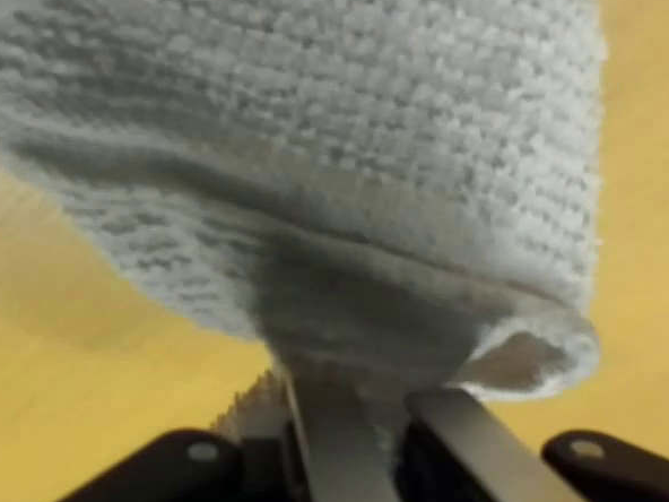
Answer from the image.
Query: In terms of distance from the camera, does point <7, 208> exceed point <646, 292>?
Result: no
Query: What distance separates point <400, 182> from the camera?
Result: 15.4 cm
Query: Estimate the distance from the camera to point <113, 372>.
Result: 34.0 cm
Query: As seen in the photo, which lies farther from the camera: point <624, 190> or point <292, 111>?
Result: point <624, 190>
